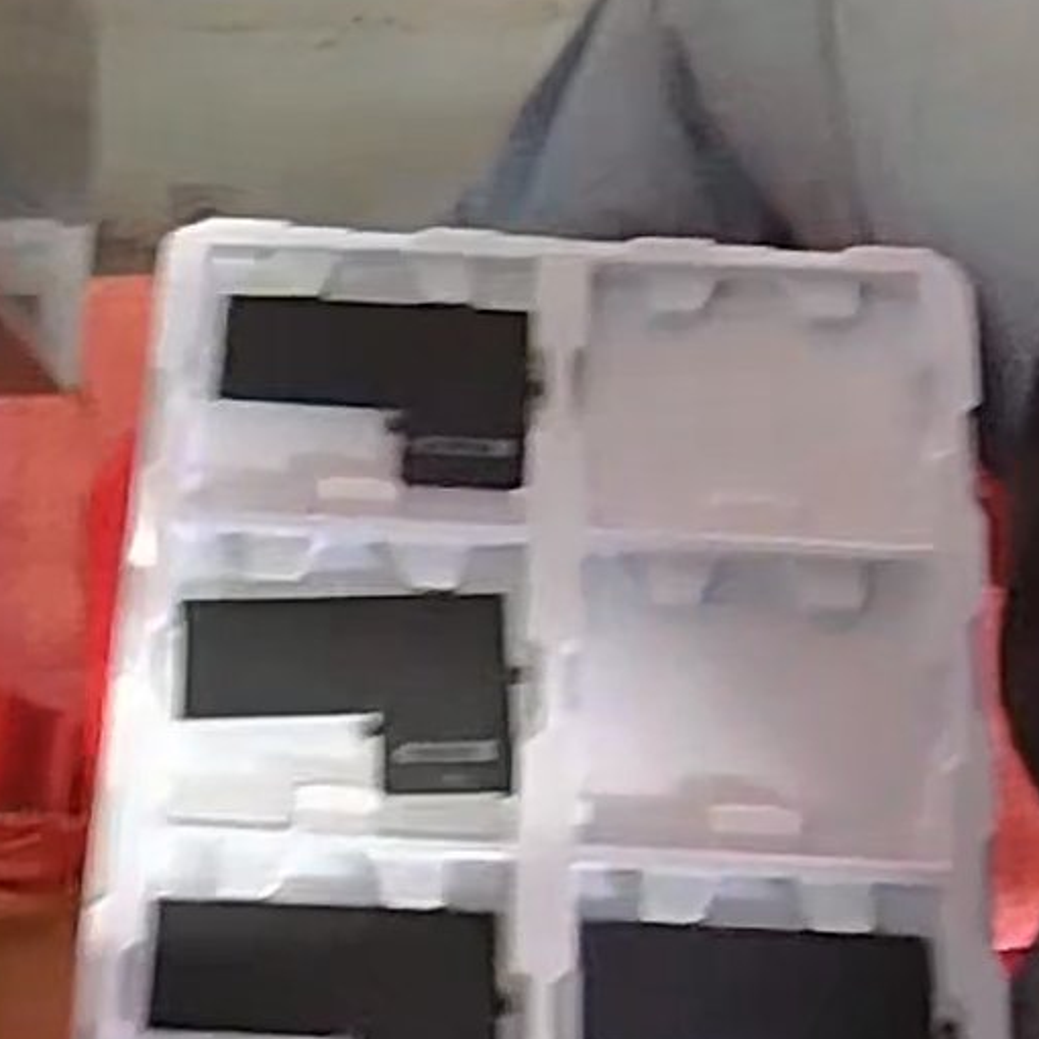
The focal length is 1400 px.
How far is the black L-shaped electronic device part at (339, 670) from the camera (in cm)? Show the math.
Edges: (183, 693), (511, 693)
Actual span ≈ 10.8 cm
Span in pixels = 511 - 183 = 328 px
Distance from the camera = focal length · actual span / span in pixels = 1400 · 10.8 / 328 = 46.1 cm
